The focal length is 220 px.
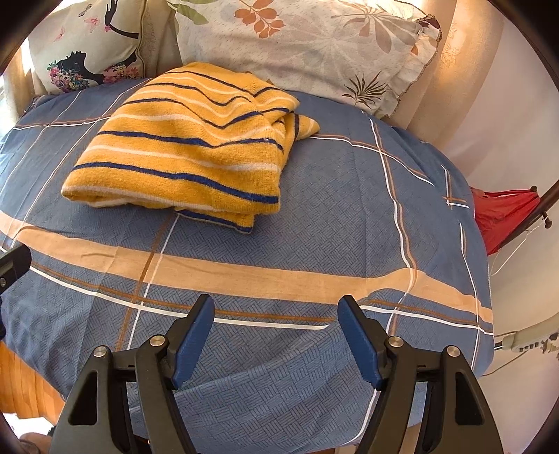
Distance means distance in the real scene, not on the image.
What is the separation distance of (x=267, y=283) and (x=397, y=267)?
13.0cm

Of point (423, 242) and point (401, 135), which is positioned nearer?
point (423, 242)

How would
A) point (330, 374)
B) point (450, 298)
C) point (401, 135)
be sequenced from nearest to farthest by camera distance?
point (330, 374), point (450, 298), point (401, 135)

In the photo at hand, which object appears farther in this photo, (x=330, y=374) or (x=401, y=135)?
(x=401, y=135)

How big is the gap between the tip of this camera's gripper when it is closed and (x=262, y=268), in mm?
45

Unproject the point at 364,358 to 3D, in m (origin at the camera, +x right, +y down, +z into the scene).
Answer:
(0.035, 0.048, 0.071)

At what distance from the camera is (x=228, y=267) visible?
0.17 meters

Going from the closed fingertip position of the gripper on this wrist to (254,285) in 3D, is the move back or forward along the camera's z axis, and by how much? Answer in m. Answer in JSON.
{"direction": "forward", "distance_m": 0.033}

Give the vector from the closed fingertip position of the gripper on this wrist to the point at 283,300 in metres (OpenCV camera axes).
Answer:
(0.004, 0.012, 0.032)

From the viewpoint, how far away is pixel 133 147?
143 millimetres

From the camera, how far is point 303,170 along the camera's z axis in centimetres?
22.9

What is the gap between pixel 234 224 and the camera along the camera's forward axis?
6.82 inches

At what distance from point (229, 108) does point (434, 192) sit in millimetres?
336

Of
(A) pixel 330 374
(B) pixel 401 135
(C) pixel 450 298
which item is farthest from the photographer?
(B) pixel 401 135

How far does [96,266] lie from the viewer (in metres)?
0.13

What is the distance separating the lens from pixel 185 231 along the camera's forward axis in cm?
17.1

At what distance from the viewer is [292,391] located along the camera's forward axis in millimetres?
121

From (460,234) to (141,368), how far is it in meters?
0.43

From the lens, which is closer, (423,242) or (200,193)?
(200,193)

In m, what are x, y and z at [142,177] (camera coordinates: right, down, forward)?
(-0.103, -0.046, 0.136)

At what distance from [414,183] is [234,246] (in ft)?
0.93

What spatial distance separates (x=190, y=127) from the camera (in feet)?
0.49

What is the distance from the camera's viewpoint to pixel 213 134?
0.16 m

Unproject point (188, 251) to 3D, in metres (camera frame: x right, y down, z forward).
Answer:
(-0.071, 0.011, 0.163)

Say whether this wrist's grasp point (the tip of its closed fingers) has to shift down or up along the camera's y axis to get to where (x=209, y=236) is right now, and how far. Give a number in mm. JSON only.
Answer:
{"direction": "up", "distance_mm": 38}

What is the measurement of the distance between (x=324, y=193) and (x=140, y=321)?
8.19 inches

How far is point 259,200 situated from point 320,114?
0.25m
